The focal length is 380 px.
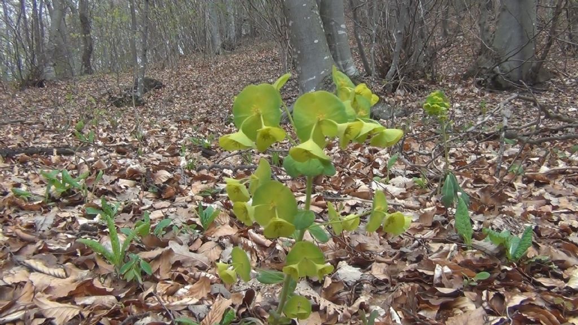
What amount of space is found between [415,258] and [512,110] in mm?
4156

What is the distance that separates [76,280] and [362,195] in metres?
1.48

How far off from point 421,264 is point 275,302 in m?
0.57

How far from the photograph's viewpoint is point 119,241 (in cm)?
164

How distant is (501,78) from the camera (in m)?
6.22

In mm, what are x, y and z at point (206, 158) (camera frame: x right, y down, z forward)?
(-695, -31, 3254)

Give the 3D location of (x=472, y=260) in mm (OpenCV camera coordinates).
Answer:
(682, 367, 1431)

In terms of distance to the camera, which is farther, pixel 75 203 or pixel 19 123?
pixel 19 123

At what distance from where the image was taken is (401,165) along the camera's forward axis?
2.89 metres

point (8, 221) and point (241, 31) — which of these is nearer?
point (8, 221)

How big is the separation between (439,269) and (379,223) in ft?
2.15

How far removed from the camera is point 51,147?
3.34m

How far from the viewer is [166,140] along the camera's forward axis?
431 cm

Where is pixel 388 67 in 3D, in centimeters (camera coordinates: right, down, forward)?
(179, -171, 696)

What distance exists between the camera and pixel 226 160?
319 cm

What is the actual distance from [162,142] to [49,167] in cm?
138

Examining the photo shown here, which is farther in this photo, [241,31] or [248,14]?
[241,31]

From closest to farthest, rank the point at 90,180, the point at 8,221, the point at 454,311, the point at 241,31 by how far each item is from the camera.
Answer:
the point at 454,311 < the point at 8,221 < the point at 90,180 < the point at 241,31

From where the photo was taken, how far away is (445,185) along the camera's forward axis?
1788 mm

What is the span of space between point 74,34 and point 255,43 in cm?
823

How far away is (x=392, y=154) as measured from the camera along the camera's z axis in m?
3.01

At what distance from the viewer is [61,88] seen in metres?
10.1

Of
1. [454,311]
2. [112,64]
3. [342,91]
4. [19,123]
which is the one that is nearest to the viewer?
[342,91]
